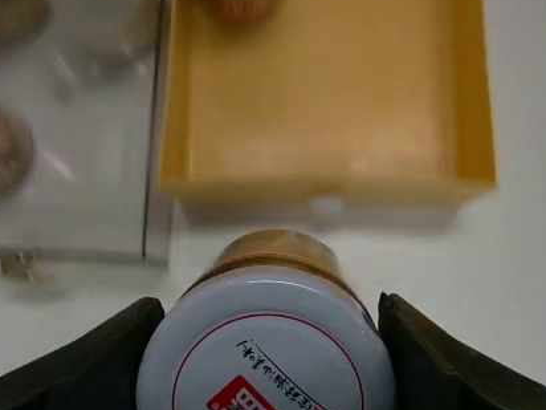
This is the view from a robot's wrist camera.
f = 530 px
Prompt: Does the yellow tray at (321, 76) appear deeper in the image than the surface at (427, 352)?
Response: Yes

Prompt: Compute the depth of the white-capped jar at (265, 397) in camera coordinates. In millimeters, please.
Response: 113

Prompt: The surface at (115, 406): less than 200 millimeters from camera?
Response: Yes

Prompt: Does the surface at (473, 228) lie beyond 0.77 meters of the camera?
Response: No

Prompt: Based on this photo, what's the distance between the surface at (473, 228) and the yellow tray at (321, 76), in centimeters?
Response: 14.2

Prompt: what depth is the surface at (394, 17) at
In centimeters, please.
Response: 36.1

